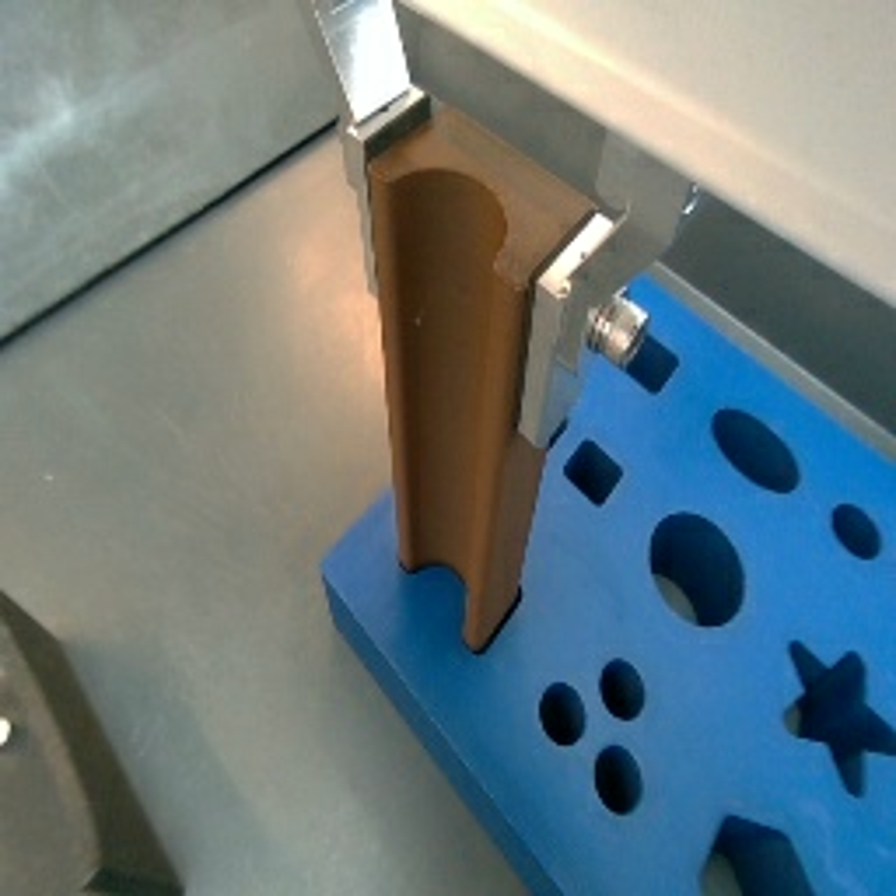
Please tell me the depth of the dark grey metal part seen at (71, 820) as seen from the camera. 18.7 cm
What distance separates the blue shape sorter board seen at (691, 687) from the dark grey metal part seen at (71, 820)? 23.5 cm
